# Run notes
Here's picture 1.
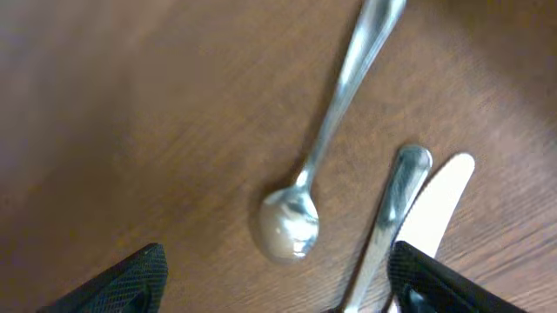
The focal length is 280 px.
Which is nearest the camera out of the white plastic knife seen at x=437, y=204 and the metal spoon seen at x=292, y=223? white plastic knife
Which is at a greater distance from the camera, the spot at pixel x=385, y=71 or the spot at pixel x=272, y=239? spot at pixel x=272, y=239
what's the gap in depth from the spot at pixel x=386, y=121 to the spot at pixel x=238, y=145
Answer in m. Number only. 0.033
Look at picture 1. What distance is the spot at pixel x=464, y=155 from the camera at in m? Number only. 0.154
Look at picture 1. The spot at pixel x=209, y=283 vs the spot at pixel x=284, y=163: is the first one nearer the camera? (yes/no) no
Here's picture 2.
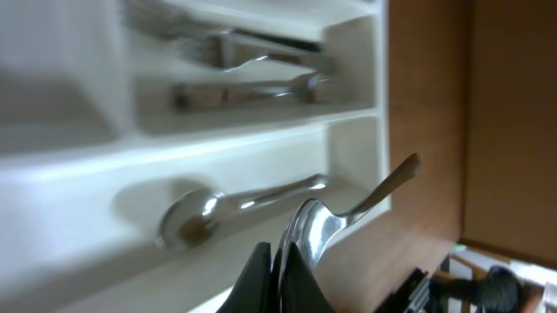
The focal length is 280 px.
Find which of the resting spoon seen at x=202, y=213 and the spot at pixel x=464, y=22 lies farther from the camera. spot at pixel x=464, y=22
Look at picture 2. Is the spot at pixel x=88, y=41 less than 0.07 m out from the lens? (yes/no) no
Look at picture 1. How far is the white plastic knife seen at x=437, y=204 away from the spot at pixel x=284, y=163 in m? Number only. 0.095
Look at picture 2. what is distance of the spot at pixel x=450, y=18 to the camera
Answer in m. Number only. 0.564
